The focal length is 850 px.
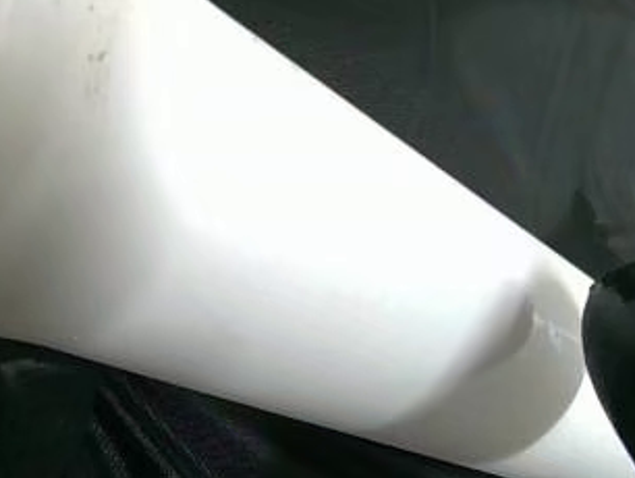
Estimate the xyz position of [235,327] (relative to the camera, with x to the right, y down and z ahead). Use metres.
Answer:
(-0.008, 0.008, 0.079)

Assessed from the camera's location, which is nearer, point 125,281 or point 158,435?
point 125,281

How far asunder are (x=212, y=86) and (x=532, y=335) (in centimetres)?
5.8

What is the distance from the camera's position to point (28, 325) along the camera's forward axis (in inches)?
2.75

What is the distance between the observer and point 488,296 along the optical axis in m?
0.10

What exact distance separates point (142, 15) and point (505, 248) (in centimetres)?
5.7

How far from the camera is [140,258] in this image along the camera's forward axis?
6.9 cm

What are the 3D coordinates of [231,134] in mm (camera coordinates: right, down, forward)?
(-7, -9, 72)

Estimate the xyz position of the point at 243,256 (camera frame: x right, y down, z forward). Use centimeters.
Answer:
(-0.7, 0.2, 7.5)

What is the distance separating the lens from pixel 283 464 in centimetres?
11.8

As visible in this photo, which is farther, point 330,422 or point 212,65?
point 330,422

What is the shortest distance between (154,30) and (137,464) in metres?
0.06

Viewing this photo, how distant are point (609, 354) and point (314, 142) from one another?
0.124 feet

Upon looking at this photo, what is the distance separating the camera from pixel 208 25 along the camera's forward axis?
0.234ft

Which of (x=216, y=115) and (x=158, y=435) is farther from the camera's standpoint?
(x=158, y=435)

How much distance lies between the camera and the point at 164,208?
6.8 cm

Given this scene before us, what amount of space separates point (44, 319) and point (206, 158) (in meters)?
0.02

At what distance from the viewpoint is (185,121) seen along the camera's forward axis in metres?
0.07

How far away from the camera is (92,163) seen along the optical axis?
0.205 ft

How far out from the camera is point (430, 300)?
9.4 cm
